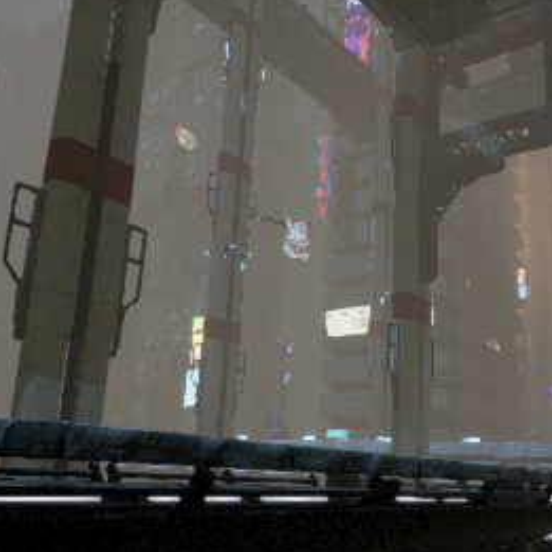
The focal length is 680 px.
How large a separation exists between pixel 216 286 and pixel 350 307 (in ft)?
84.6

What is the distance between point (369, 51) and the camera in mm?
60552

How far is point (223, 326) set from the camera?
34031mm

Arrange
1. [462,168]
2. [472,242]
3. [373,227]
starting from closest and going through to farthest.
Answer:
1. [462,168]
2. [373,227]
3. [472,242]

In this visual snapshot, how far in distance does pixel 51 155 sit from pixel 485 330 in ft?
160

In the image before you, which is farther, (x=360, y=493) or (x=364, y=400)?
(x=364, y=400)

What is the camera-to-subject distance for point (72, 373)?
1513cm

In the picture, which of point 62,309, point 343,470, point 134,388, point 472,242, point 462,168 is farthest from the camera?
point 134,388

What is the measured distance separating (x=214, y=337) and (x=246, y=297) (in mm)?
44808

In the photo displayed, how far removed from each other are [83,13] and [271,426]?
167 ft

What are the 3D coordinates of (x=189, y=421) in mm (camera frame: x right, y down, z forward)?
(-9096, 15469, 71291)

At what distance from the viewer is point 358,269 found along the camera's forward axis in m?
58.9

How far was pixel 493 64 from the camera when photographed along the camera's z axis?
68.3 m

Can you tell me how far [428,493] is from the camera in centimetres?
576

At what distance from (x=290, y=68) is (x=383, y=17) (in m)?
25.6

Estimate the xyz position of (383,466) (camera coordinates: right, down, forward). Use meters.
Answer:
(0.61, 1.08, 3.78)

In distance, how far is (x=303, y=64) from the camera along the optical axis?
50.6 m

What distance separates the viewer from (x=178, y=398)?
249 ft

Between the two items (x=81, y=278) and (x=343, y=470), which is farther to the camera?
(x=81, y=278)

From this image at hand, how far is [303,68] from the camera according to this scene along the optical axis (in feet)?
168

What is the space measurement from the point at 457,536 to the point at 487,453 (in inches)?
1297

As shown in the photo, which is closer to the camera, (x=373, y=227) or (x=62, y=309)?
(x=62, y=309)

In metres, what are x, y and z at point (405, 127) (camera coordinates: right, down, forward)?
(5.58, -6.35, 29.21)
